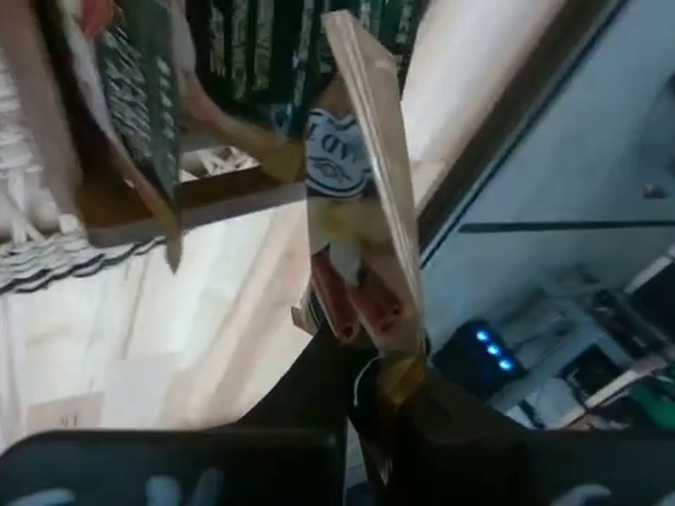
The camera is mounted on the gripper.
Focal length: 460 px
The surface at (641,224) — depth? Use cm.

roughly 339.9 centimetres

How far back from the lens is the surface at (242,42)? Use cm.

roughly 10.5 centimetres

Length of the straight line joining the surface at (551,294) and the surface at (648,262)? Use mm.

roughly 1614 millimetres

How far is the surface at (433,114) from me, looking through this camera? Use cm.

roughly 24.4 centimetres

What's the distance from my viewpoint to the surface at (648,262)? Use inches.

roughly 157.1 inches

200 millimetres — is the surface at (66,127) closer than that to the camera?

yep

